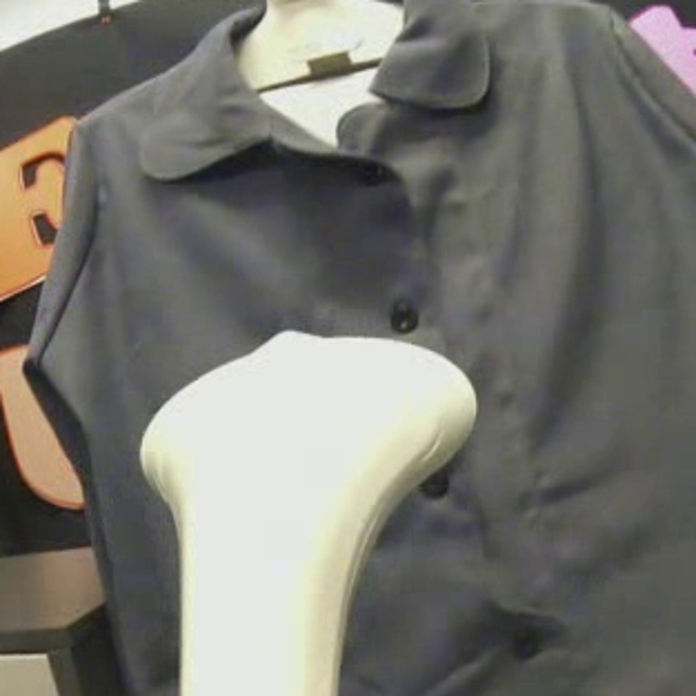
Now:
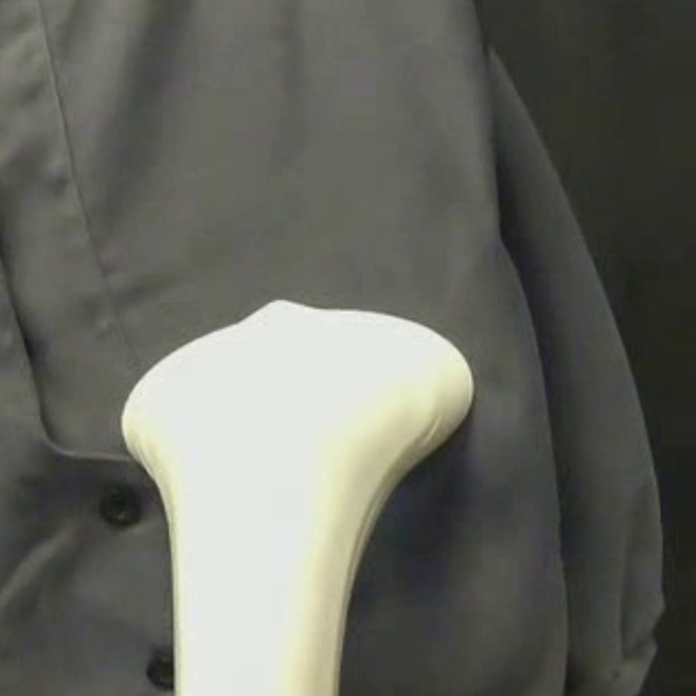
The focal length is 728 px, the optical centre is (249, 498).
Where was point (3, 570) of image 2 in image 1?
[432, 679]
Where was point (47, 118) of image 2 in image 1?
[496, 341]
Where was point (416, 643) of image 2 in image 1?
out of view
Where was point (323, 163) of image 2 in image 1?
[695, 413]
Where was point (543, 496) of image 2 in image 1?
out of view
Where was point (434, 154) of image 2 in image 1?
out of view
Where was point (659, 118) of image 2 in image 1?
out of view
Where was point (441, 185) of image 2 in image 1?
out of view
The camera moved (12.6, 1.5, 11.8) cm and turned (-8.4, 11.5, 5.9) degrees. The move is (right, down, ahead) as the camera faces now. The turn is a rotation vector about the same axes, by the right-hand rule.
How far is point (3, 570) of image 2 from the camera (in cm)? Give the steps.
Same point in image 1: (432, 679)
Lens distortion: too large to triangulate
Estimated depth ≈ 27.5 cm
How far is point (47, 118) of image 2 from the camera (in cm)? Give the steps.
Same point in image 1: (496, 341)
Lens distortion: too large to triangulate
Estimated depth ≈ 24.5 cm
